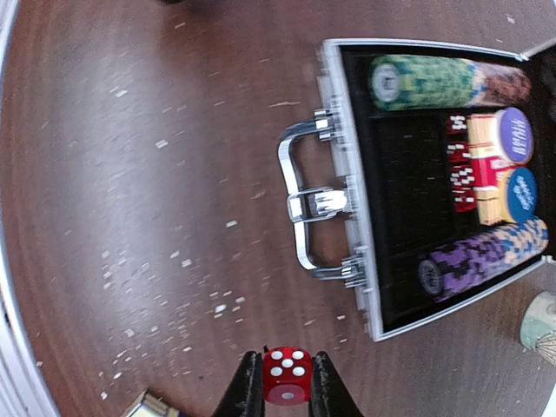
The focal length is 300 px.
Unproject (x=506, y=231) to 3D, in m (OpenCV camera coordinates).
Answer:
(0.186, 0.021, 0.196)

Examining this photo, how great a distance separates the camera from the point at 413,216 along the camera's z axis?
210 mm

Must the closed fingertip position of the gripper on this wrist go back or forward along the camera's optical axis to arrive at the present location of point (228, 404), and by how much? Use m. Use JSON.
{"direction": "back", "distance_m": 0.031}

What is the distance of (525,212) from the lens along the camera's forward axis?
7.78 inches

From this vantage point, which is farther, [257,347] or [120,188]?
[257,347]

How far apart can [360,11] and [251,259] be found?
0.21 metres

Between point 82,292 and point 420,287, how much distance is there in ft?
0.84

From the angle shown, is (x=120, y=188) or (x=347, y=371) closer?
(x=120, y=188)

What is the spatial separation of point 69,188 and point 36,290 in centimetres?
9.2

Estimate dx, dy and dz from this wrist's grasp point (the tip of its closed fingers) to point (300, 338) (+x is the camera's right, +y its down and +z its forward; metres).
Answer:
(0.012, 0.045, 0.116)

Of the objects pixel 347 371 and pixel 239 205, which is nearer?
pixel 239 205

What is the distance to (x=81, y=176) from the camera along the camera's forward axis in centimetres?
17.7

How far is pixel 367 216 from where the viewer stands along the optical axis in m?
0.17

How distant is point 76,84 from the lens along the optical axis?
0.17 meters

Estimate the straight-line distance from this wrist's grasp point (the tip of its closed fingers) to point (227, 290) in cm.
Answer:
11.3

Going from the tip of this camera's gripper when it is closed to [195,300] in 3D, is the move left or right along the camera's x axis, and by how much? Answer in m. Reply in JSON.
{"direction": "left", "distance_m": 0.062}

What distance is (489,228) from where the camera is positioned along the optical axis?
0.20 m

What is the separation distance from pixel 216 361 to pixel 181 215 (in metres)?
0.11

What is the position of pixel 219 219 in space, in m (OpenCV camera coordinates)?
(-0.042, 0.009, 0.194)

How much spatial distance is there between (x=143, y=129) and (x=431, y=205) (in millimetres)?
220

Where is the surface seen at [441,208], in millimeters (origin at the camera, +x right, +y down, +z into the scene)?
(128, 1, 214)

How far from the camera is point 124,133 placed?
0.18 meters

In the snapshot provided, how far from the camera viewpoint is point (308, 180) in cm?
20.1

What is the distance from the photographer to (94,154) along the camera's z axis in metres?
0.18

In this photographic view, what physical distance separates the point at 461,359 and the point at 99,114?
0.39 m
